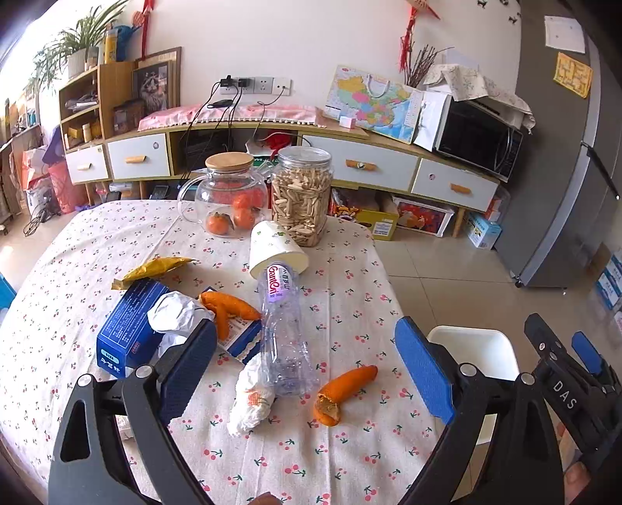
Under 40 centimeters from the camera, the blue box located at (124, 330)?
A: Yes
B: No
A
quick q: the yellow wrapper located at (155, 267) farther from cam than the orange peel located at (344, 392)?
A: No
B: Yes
B
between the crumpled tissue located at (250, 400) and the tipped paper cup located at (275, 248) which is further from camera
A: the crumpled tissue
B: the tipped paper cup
B
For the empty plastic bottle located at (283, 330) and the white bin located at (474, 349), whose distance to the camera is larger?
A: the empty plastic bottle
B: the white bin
B
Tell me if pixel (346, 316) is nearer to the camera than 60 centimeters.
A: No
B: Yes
B
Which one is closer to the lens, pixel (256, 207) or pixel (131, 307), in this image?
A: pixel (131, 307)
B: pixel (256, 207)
A
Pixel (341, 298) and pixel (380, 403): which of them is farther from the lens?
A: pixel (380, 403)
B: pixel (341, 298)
B
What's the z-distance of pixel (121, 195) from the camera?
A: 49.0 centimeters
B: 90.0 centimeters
B
